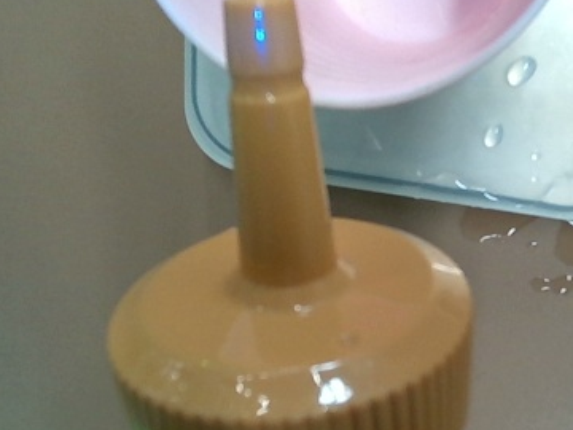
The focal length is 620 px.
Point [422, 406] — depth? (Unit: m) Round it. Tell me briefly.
The z-distance from the camera to point [422, 406] is 0.08 metres.

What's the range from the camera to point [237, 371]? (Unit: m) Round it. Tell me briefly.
The camera sees point [237, 371] at a depth of 0.07 metres.

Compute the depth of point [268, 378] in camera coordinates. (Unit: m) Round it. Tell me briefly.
The estimated depth of point [268, 378] from the camera is 0.07 metres.

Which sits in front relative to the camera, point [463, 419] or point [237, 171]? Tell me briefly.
Weighing point [463, 419] against point [237, 171] for camera distance, the nearer is point [237, 171].

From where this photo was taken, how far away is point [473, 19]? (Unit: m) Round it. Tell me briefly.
In this image, the depth of point [473, 19] is roughly 0.16 metres.

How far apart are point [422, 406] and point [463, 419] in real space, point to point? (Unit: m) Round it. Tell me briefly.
The direct distance between point [422, 406] and point [463, 419] works out to 0.06 metres.

